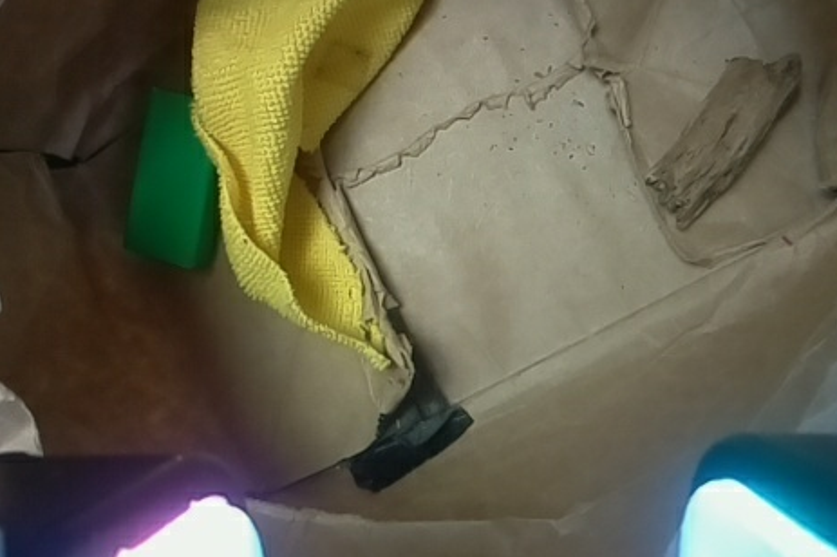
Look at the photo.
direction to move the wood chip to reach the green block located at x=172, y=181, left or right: left
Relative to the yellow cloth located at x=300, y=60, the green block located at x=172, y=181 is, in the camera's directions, 5.4 cm to the left, 3.3 cm down and 2.9 cm forward.
